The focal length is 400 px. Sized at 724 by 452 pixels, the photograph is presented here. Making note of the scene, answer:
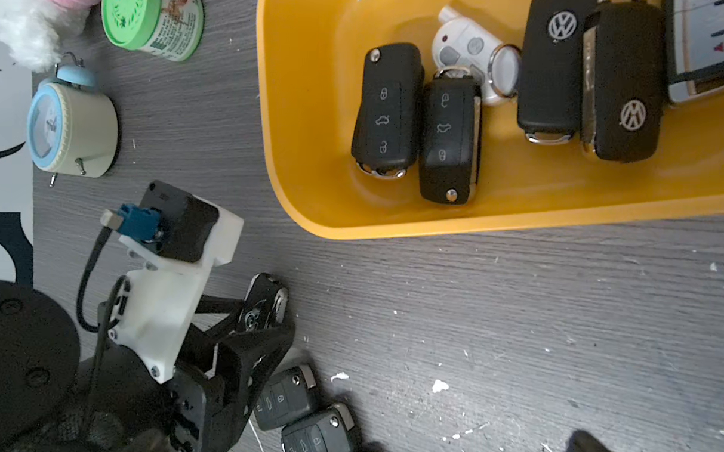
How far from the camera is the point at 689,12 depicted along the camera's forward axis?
0.160 meters

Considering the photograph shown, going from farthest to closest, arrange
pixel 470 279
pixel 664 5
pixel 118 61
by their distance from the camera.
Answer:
1. pixel 118 61
2. pixel 470 279
3. pixel 664 5

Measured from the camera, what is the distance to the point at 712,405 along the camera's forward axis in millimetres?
176

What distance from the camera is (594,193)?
0.193 metres

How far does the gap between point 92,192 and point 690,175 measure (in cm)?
56.4

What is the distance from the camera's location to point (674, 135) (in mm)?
177

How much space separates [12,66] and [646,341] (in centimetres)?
78.9

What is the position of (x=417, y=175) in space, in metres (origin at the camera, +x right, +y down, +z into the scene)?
(0.034, -0.029, 0.244)

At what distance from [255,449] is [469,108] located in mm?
307

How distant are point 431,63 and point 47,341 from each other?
22.2cm

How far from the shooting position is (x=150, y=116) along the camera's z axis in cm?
41.9

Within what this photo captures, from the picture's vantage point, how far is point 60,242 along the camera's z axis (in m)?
0.544

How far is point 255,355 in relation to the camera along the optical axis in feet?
0.797

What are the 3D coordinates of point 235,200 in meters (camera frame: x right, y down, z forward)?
(-0.109, -0.021, 0.352)

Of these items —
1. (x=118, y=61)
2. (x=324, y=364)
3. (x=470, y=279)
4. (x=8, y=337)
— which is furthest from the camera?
(x=118, y=61)

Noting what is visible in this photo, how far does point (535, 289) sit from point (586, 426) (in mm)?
69

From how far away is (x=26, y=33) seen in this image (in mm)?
389

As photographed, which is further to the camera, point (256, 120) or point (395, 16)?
point (256, 120)

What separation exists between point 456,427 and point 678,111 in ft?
0.650

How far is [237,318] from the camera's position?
0.991 feet

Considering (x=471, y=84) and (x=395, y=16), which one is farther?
(x=395, y=16)

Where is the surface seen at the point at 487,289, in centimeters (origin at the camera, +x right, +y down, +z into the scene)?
(7.4, 3.5, 23.2)

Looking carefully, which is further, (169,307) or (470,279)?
(470,279)
